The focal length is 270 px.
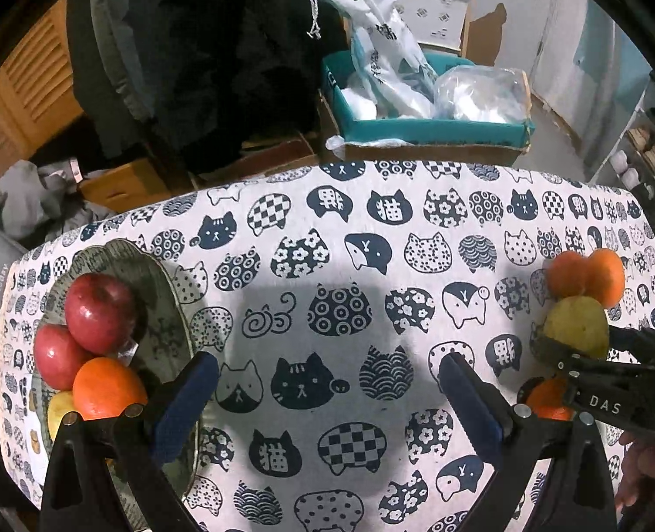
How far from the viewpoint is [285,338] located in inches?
6.44

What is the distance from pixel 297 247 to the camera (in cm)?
19.1

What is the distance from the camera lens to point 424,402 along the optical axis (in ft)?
0.491

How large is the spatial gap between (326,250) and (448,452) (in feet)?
0.545

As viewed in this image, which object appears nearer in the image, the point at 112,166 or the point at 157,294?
the point at 157,294

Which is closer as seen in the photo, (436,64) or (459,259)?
(459,259)

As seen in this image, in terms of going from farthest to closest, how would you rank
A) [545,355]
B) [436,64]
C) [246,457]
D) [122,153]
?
1. [436,64]
2. [122,153]
3. [545,355]
4. [246,457]

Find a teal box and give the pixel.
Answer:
[425, 126]

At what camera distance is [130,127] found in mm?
353

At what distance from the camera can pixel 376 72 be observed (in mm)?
330

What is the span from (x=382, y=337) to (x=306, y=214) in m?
0.104

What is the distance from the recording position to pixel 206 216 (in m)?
0.220

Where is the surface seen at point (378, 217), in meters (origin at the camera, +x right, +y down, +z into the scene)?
(0.040, -0.039, 0.208)

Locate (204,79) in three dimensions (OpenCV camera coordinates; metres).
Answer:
(-0.194, -0.298, 0.315)

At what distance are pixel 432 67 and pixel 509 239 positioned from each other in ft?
1.556

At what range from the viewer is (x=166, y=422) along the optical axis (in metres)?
0.060

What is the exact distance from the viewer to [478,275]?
0.194m

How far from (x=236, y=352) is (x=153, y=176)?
2.098ft

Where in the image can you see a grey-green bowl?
(155, 278)
